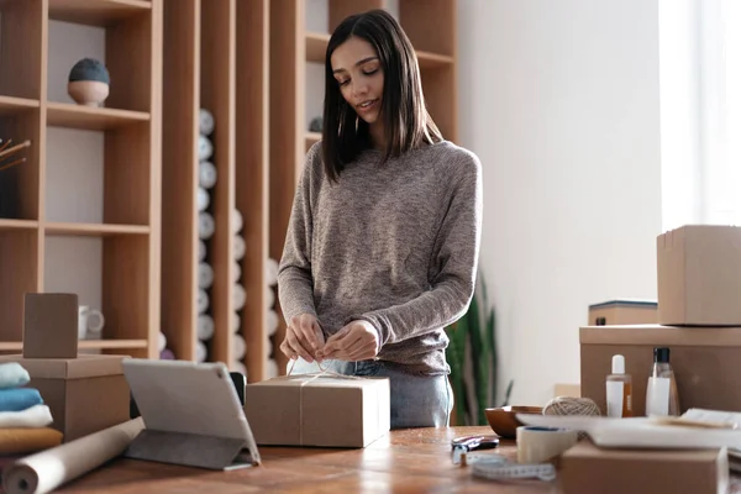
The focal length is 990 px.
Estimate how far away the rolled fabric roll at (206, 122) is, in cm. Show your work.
Edges: (206, 109), (206, 136)
Actual size ≈ 9.8 cm
Size in the image = 136 − 109 = 27 px
Depth = focal length × actual size ÷ size in the image = 990 × 9.8 ÷ 27 = 359.3 cm
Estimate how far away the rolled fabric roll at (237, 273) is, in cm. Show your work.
Edges: (236, 261), (236, 282)
Actual size ≈ 7.7 cm
Size in the image = 282 − 261 = 21 px
Depth = focal length × actual size ÷ size in the image = 990 × 7.7 ÷ 21 = 363.0 cm
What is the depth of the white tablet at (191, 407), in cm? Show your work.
Edges: (125, 455), (260, 455)
Actual size ≈ 18.2 cm
Size in the image = 260 − 125 = 135 px
Depth = focal length × actual size ÷ size in the image = 990 × 18.2 ÷ 135 = 133.5 cm
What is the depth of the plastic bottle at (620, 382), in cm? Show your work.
Edges: (618, 354), (619, 417)
Actual size ≈ 10.6 cm
Size in the image = √((619 − 618)² + (417 − 354)²) = 63 px
Depth = focal length × actual size ÷ size in the image = 990 × 10.6 ÷ 63 = 166.6 cm
